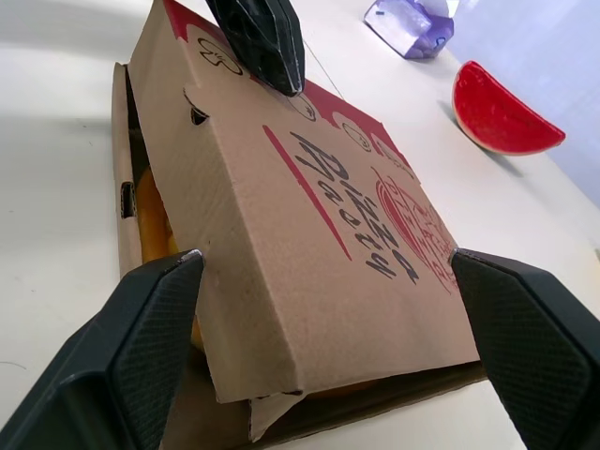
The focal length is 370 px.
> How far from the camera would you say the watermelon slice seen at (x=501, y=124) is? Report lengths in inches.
17 in
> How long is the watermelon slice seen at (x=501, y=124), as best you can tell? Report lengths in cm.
13 cm
